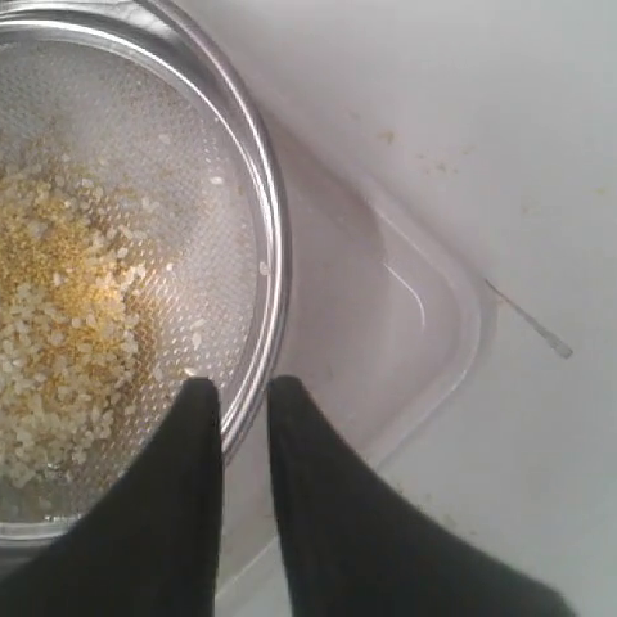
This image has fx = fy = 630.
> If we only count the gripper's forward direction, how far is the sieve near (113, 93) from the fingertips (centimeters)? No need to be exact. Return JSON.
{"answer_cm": 14}
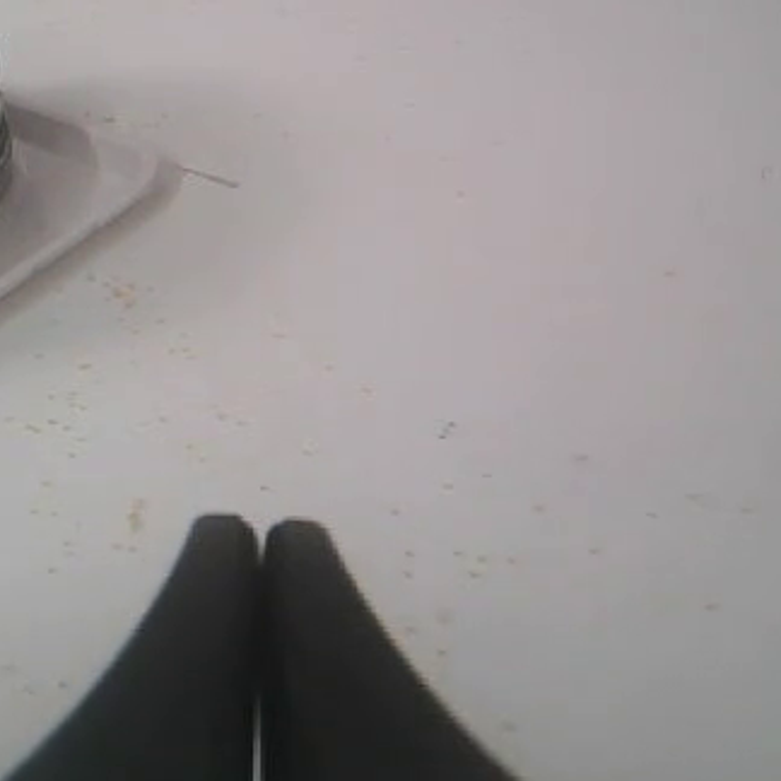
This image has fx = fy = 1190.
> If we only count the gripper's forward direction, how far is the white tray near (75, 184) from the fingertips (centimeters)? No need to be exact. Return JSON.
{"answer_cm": 39}
